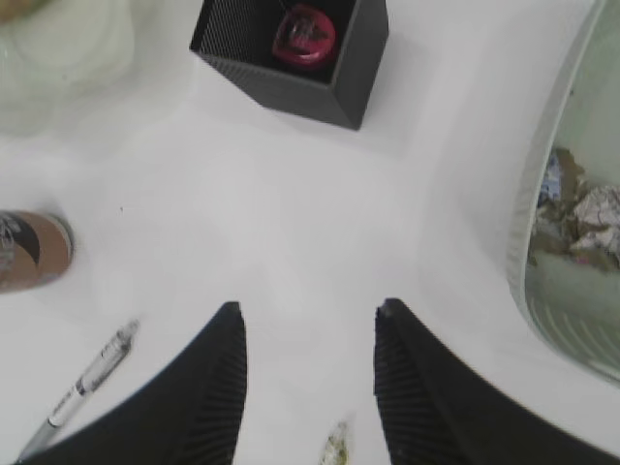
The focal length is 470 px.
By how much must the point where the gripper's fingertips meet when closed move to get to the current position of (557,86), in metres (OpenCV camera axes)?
(0.113, -0.084, 0.097)

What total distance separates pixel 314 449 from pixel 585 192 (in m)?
0.23

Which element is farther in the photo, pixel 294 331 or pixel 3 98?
pixel 3 98

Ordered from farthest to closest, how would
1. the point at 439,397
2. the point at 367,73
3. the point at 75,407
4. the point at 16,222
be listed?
1. the point at 75,407
2. the point at 16,222
3. the point at 367,73
4. the point at 439,397

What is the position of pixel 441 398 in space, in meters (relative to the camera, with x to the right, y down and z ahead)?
(0.020, 0.029, 0.076)

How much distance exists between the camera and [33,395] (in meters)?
0.36

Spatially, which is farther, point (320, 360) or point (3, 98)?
point (3, 98)

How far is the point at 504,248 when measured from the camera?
28.9 cm

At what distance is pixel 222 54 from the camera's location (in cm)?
24.6

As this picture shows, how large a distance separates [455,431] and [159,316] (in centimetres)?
30.1

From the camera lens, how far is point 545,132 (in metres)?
0.21

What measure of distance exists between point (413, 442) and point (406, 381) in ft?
0.03

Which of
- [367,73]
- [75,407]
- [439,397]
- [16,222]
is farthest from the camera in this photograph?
[75,407]

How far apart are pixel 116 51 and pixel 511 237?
0.30 m

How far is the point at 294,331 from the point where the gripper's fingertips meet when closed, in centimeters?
20.2

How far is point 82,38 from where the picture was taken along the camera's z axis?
358mm

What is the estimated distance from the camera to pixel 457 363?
87mm

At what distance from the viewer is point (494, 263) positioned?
290 millimetres

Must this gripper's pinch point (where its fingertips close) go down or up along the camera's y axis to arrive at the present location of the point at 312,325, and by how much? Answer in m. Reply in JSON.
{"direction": "down", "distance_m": 0.048}

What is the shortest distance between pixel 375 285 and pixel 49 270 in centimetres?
22.2

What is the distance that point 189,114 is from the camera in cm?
33.7

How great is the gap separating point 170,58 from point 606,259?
30.6 centimetres

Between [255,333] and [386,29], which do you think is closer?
[386,29]

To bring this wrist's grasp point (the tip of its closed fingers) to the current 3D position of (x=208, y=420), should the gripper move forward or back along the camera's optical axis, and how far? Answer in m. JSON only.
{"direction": "back", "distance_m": 0.039}

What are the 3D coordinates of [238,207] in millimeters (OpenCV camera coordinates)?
(-50, -5, 326)

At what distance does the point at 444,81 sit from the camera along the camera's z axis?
300 millimetres

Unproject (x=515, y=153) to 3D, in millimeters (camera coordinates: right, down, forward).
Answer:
(123, -37, 290)
